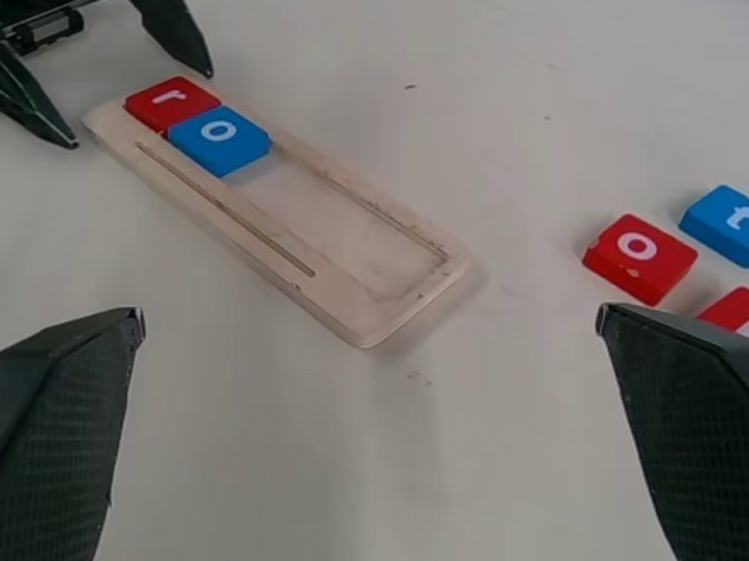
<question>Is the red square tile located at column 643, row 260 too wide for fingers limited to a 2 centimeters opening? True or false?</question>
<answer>true</answer>
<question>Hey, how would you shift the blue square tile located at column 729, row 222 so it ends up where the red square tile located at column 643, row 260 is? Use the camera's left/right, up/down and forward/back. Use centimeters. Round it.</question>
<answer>4 centimeters to the left, then 2 centimeters down, then 2 centimeters back</answer>
